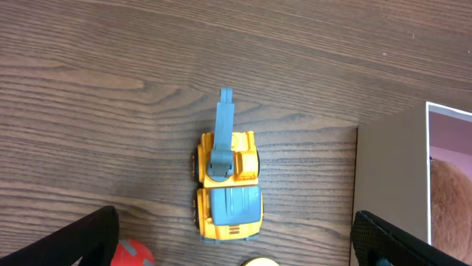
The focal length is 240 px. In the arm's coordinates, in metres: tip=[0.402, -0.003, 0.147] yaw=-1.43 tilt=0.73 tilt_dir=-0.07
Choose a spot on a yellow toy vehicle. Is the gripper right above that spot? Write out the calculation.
Yellow toy vehicle: pixel (228, 204)
Spot straight below the gripper: (214, 207)
Gap right in the picture ≈ 0.010 m
Gap up in the picture ≈ 0.003 m
Picture right, in the arm's axes = (cos(yaw), sin(yaw)) = (cos(-1.43), sin(-1.43)) = (0.140, -0.990)
Picture up, in the arm's axes = (-sin(yaw), cos(yaw)) = (0.990, 0.140)
Move = gap right · picture right + gap up · picture up = 0.010 · (0.140, -0.990) + 0.003 · (0.990, 0.140) = (0.004, -0.009) m
Target = tip + move = (0.402, -0.003) + (0.004, -0.009) = (0.406, -0.012) m
Length of the move = √(0.004² + (-0.009)²) = 0.010 m
Lined up (within 0.02 m)? 0.010 < 0.02, so yes
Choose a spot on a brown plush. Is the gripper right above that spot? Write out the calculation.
Brown plush: pixel (451, 184)
Spot straight below the gripper: (214, 207)
Gap right in the picture ≈ 0.207 m
Gap up in the picture ≈ 0.019 m
Picture right, in the arm's axes = (cos(yaw), sin(yaw)) = (cos(-1.43), sin(-1.43)) = (0.140, -0.990)
Picture up, in the arm's axes = (-sin(yaw), cos(yaw)) = (0.990, 0.140)
Move = gap right · picture right + gap up · picture up = 0.207 · (0.140, -0.990) + 0.019 · (0.990, 0.140) = (0.048, -0.202) m
Target = tip + move = (0.402, -0.003) + (0.048, -0.202) = (0.450, -0.205) m
Length of the move = √(0.048² + (-0.202)²) = 0.208 m
Lined up (within 0.02 m)? 0.208 ≥ 0.02, so no
